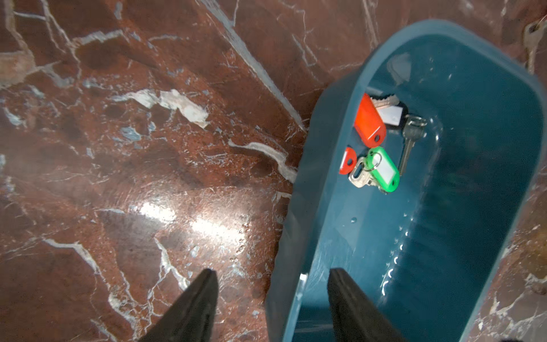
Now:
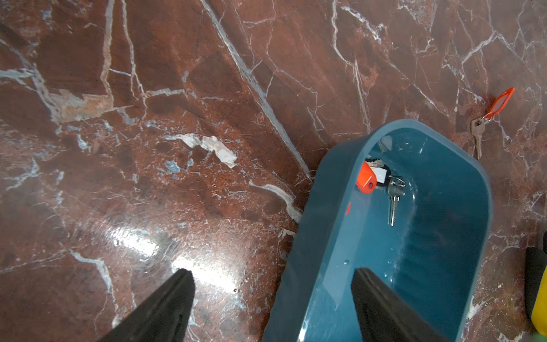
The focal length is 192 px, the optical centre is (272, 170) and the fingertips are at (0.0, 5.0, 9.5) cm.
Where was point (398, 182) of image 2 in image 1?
[417, 122]
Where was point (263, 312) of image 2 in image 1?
[265, 277]
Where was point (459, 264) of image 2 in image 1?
[492, 212]
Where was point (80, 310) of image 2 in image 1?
[72, 292]
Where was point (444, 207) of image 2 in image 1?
[476, 145]
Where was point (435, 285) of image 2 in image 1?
[459, 237]
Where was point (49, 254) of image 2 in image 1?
[21, 243]
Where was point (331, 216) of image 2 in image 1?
[323, 172]
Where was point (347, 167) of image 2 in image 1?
[341, 107]
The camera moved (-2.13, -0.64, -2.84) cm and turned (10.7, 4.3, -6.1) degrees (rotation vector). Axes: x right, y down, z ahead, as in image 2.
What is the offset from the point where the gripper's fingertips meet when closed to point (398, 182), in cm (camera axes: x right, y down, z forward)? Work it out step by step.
In image 1: (417, 122)
Lens distortion: small
Corrected for the turn = (417, 122) rotated by (-10.7, -4.3, 6.1) degrees = (395, 174)
Parallax in y = 174 - 182 = -8 px, too small to triangulate
Depth ~ 21.7 cm
Right of the camera = (x - centre x) * depth / focal length = (398 - 272) * 21.7 / 192 = 14.2 cm
Down from the camera = (y - centre y) * depth / focal length = (182 - 170) * 21.7 / 192 = 1.4 cm
Offset = (right, down, depth) - fingertips = (14.2, 1.4, 21.7) - (0.0, 5.0, 9.5) = (14.2, -3.6, 12.2) cm
Between the fingers? no
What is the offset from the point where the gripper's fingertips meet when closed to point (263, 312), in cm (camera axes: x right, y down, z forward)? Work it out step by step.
In image 1: (265, 277)
Lens distortion: small
Corrected for the turn = (265, 277) rotated by (-10.7, -4.3, 6.1) degrees = (233, 329)
Parallax in x = 233 - 263 = -30 px
Pixels from centre = 233 - 272 = -39 px
Depth = (focal length * move right - pixels from centre * move ahead) / parallax = (192 * (-2.13) - (-39) * (-2.84)) / (-30) = (-408.96 - 110.76) / (-30) = -519.72 / (-30) = 17.3 cm
Right of the camera ~ -0.8 cm
Down from the camera ~ 12.0 cm
Offset = (right, down, depth) - fingertips = (-0.8, 12.0, 17.3) - (0.0, 5.0, 9.5) = (-0.8, 7.0, 7.8) cm
Between the fingers? no
